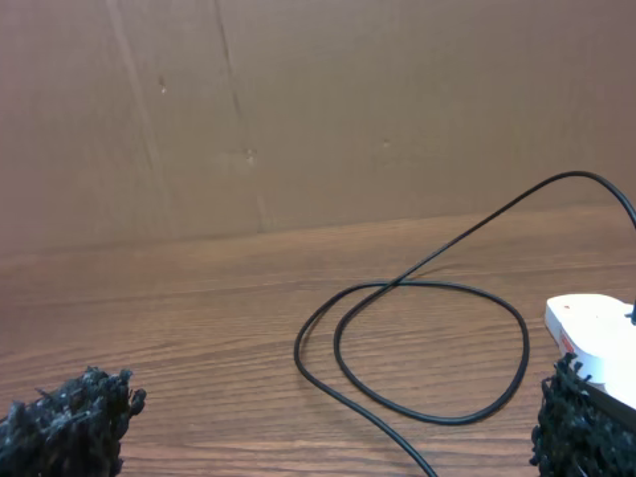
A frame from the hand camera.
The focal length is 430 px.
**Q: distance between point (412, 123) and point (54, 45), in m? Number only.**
0.491

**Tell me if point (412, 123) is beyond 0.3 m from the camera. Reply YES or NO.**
YES

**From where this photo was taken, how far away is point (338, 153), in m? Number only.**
0.607

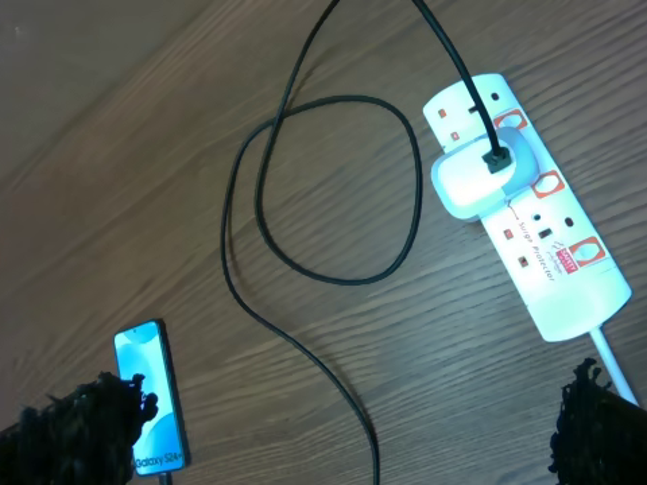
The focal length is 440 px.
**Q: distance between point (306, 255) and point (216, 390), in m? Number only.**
0.172

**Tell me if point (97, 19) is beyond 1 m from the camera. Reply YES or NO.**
NO

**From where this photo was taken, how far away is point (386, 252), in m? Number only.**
0.381

